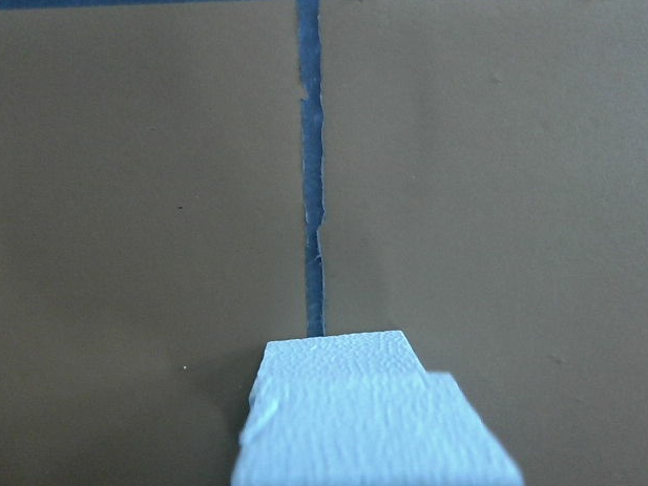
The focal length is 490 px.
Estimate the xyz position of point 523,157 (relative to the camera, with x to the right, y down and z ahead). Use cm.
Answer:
(8.7, -3.7, 21.3)

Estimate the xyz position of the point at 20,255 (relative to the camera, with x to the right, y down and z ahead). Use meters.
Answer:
(-0.134, 0.006, 0.216)

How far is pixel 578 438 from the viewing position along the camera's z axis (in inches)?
8.75

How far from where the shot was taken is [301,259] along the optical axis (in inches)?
8.51

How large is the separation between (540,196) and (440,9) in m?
0.092

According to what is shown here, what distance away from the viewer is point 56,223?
8.46 inches

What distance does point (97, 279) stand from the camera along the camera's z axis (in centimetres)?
21.7

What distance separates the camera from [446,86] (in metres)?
0.211

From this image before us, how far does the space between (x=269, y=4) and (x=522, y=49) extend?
0.111 m

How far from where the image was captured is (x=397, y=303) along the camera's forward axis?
0.714 ft

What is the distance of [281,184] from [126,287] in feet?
0.271

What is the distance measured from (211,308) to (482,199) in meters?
0.129

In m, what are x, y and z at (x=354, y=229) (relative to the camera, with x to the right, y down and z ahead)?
(0.013, -0.006, 0.215)

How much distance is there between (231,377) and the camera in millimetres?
220

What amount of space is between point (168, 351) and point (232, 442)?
51 mm

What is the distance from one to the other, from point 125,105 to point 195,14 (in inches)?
1.95

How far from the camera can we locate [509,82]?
0.211 m

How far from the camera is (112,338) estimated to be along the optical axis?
0.218 m
